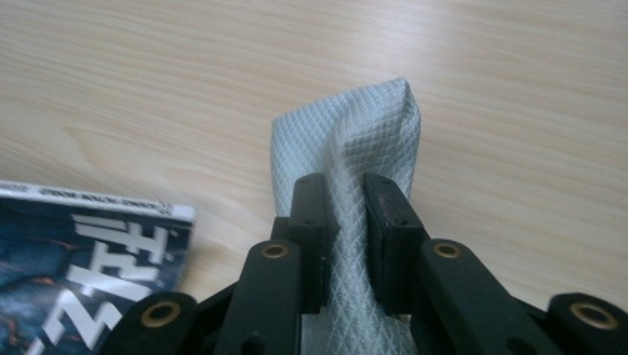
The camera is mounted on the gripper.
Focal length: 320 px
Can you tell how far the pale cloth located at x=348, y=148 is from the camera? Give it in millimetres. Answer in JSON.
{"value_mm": 100}
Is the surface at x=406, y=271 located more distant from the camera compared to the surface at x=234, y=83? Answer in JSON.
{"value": false}
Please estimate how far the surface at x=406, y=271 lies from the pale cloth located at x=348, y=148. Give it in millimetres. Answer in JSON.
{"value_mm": 40}
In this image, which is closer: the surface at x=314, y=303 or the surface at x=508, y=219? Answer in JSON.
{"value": "surface at x=314, y=303"}
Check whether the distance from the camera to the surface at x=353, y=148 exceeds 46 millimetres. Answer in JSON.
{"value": true}
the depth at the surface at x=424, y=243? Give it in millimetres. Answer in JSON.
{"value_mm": 74}
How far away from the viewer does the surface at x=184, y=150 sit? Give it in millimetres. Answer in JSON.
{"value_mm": 206}
